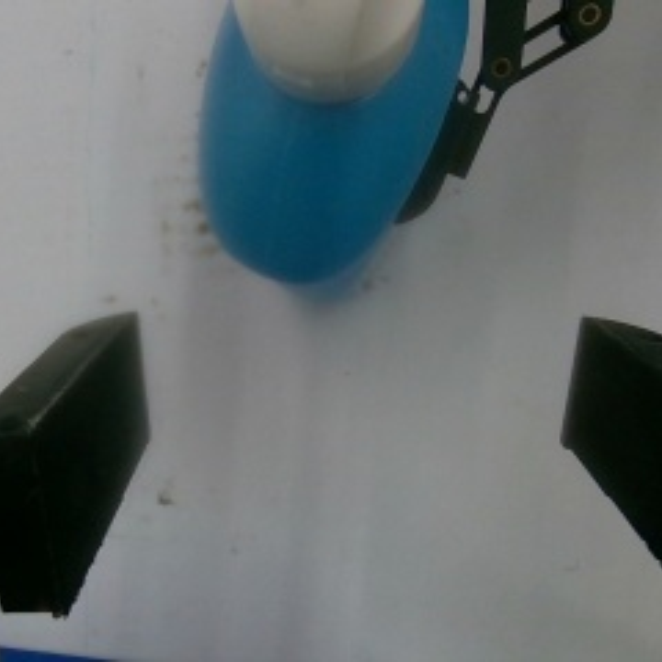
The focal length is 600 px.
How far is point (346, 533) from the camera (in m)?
0.286
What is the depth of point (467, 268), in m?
0.278
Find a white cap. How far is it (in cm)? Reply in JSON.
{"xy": [329, 45], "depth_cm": 9.8}
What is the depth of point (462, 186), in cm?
27.8
